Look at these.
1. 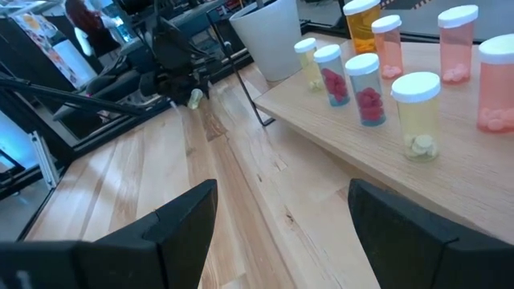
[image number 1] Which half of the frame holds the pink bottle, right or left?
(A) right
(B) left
A

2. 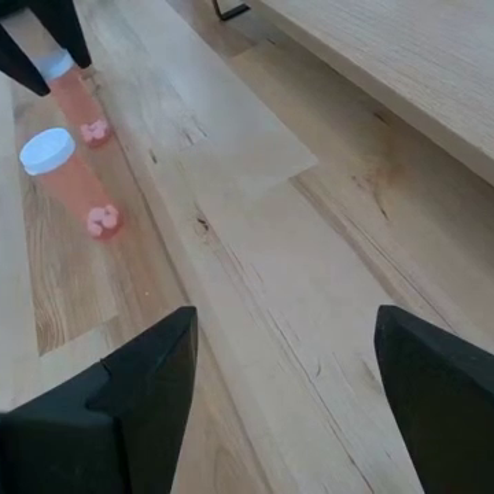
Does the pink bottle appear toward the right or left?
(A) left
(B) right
A

